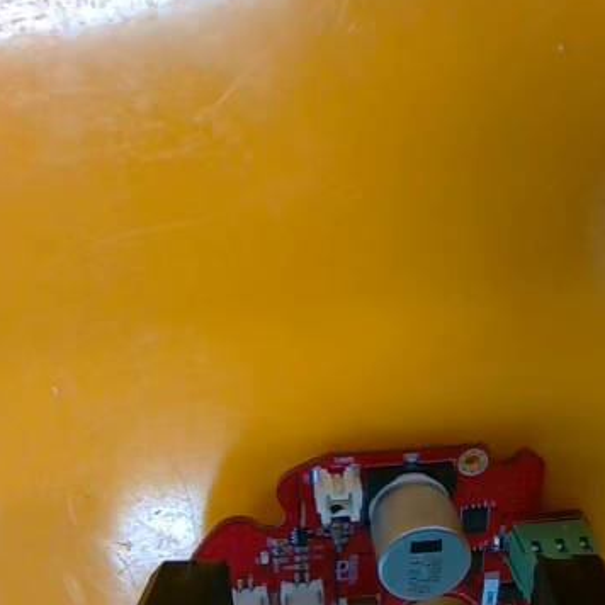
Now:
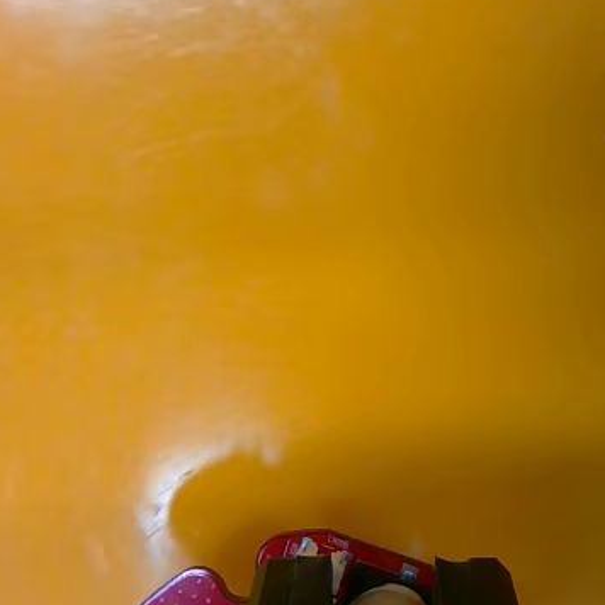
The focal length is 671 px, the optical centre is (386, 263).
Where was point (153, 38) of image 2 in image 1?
[124, 147]
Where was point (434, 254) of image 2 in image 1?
[365, 320]
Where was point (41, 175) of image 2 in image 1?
[26, 259]
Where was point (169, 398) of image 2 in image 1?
[138, 447]
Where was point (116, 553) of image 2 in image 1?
[90, 586]
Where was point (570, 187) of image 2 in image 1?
[476, 265]
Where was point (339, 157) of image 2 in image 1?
[282, 242]
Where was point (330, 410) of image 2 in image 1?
[280, 454]
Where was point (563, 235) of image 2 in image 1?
[472, 303]
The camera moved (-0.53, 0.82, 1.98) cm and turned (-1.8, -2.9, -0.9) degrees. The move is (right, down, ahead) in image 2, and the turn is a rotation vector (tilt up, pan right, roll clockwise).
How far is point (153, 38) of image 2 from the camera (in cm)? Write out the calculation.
Same point in image 1: (124, 147)
Lens distortion: small
With the camera's turn undone = (124, 147) rotated by (1.8, 2.9, 0.9) degrees = (163, 124)
Disparity in y = 124 - 38 = 86 px
Pixels from centre = 124 - 263 = -139 px
Depth = (focal length * move down - pixels from centre * move ahead) / disparity = (671 * 0.82 - (-139) * 1.98) / 86 = (550.22 - (-275.22)) / 86 = 825.44 / 86 = 9.6 cm
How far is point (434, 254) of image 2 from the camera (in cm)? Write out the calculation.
Same point in image 1: (365, 320)
Lens distortion: small
With the camera's turn undone = (365, 320) rotated by (1.8, 2.9, 0.9) degrees = (398, 299)
Disparity in y = 299 - 254 = 45 px
Pixels from centre = 299 - 263 = 36 px
Depth = (focal length * move down - pixels from centre * move ahead) / disparity = (671 * 0.82 - 36 * 1.98) / 45 = (550.22 - 71.28) / 45 = 478.94 / 45 = 10.6 cm
